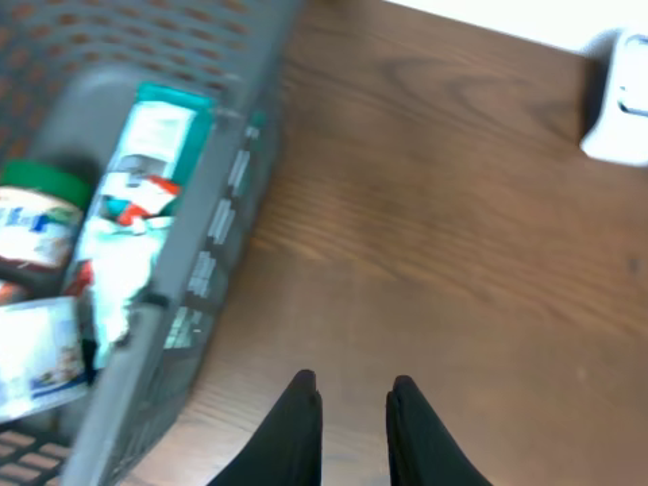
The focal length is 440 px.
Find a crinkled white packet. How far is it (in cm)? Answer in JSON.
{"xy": [18, 358], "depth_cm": 32.3}
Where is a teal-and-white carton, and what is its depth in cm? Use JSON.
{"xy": [154, 142], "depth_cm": 43.8}
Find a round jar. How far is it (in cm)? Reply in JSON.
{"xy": [23, 224], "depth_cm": 35.8}
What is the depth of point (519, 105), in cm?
54.5
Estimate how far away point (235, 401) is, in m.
0.431
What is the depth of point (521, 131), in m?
0.536
